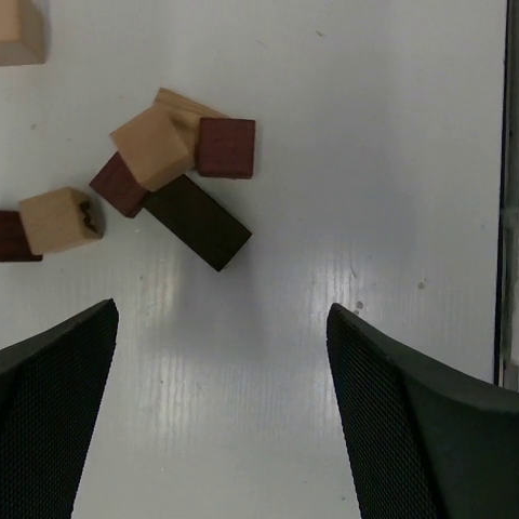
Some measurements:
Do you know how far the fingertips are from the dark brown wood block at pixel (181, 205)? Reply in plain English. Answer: roughly 4.0 inches
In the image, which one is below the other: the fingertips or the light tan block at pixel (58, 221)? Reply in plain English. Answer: The fingertips appear below the light tan block at pixel (58, 221) in the image.
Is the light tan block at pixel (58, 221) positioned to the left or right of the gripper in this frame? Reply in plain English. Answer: Left!
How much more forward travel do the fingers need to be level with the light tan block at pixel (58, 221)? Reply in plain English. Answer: Estimated 2.9 inches.
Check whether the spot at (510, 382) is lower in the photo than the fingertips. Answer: Yes.
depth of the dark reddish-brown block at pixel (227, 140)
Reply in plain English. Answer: Roughly 8.7 inches.
